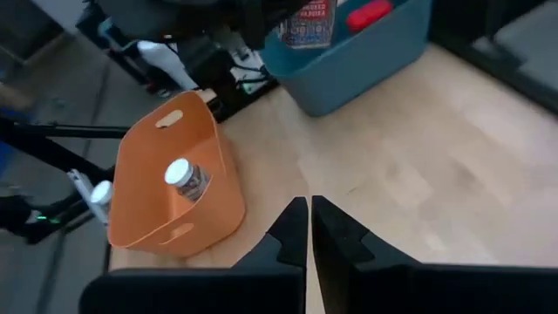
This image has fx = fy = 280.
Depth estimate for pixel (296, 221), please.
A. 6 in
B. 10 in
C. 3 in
C. 3 in
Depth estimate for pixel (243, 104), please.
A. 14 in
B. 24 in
B. 24 in
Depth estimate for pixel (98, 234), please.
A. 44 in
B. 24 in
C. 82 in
C. 82 in
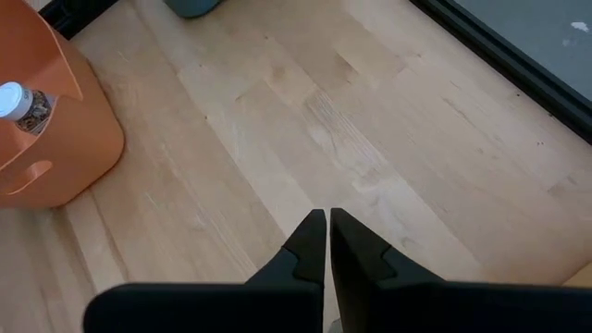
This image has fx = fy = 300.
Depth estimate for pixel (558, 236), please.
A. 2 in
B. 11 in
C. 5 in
B. 11 in
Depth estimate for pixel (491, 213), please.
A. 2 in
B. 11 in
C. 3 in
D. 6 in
B. 11 in
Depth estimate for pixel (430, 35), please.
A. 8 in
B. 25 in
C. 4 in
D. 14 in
D. 14 in
